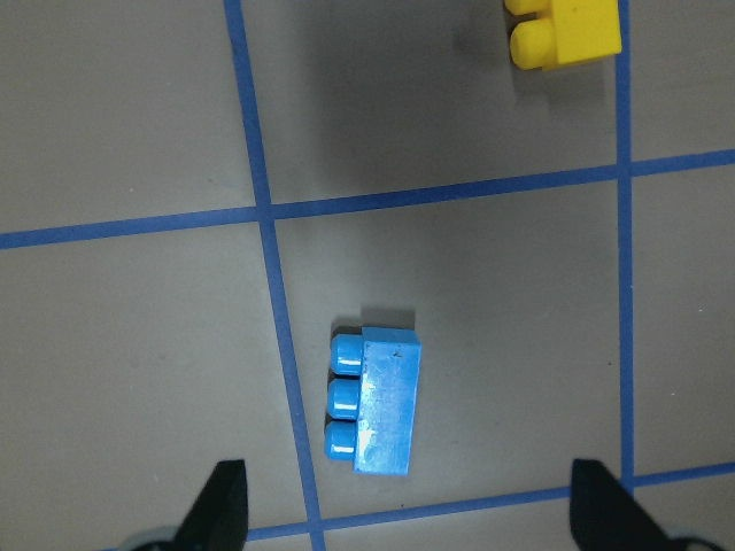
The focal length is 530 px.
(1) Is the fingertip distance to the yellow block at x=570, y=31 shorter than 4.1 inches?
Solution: no
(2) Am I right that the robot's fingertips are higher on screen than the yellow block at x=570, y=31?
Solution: no
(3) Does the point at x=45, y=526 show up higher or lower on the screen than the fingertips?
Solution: lower
